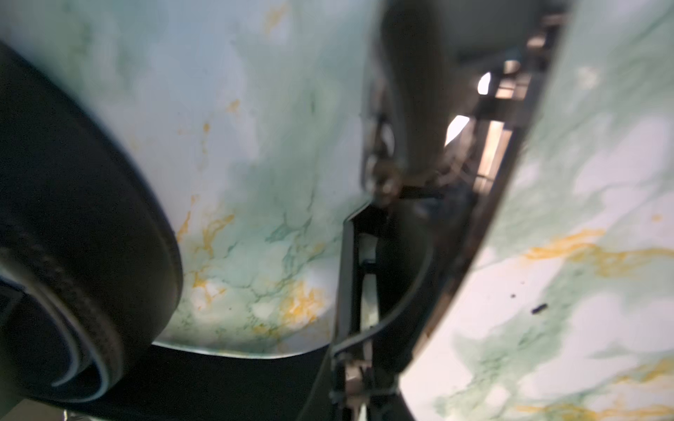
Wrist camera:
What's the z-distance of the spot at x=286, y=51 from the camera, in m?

The camera is 0.062 m from the spot at x=286, y=51.

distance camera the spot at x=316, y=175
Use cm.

The spot at x=316, y=175 sits about 7.7 cm away.

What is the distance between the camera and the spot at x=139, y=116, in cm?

Roughly 7.7 cm from the viewpoint.

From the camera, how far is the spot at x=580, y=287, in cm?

About 8.3 cm from the camera.

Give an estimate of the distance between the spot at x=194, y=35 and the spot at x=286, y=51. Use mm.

Looks like 26 mm.

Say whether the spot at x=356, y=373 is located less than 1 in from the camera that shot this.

No

